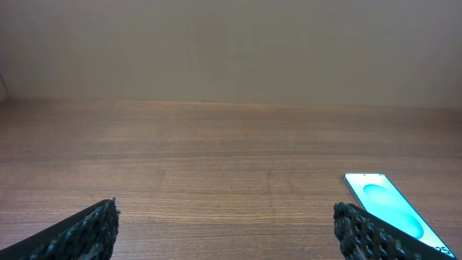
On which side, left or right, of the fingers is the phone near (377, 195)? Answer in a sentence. For alignment with the phone near (377, 195), the direction of travel is right.
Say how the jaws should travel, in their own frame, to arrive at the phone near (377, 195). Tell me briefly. Shift 0.215 metres right, 0.162 metres down and 0.194 metres forward.
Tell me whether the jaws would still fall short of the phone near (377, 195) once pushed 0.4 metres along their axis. no
